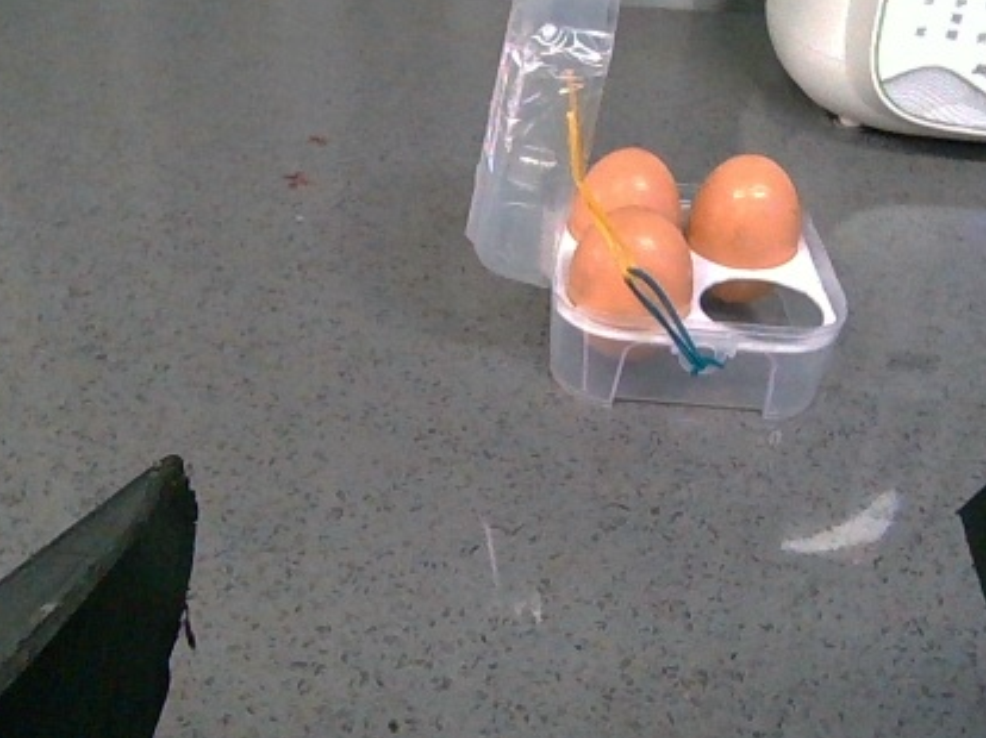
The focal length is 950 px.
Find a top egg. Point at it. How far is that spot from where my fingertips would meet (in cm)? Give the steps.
Where the fingertips would meet: at (579, 493), depth ≈ 10.2 cm
Top egg: at (744, 217), depth ≈ 33.7 cm
Ahead = object depth - fingertip depth = 33.7 - 10.2 = 23.5 cm
Right of the fingertips ≈ 7.9 cm
Down from the fingertips ≈ -4.8 cm
Total distance = √(ahead² + right² + down²) = √(23.5² + 7.9² + (-4.8)²) = 25.3 cm
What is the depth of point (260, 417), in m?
0.310
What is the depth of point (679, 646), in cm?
24.5
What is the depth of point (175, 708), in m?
0.223
